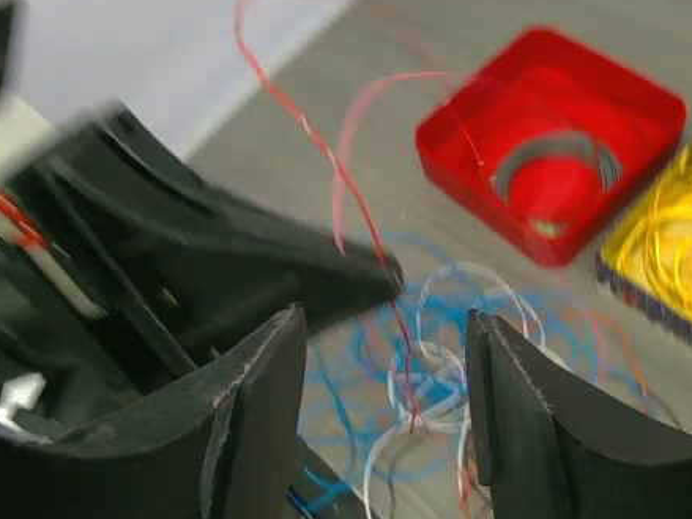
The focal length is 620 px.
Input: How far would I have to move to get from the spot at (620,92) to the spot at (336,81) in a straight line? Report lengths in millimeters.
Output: 315 mm
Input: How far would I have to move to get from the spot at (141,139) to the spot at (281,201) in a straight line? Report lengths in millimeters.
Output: 433 mm
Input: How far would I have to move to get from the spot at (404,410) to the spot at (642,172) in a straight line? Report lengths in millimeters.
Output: 287 mm
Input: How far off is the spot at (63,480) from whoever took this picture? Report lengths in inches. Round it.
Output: 2 in
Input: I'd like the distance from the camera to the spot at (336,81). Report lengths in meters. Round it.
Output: 0.72 m
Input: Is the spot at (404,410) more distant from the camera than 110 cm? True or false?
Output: false
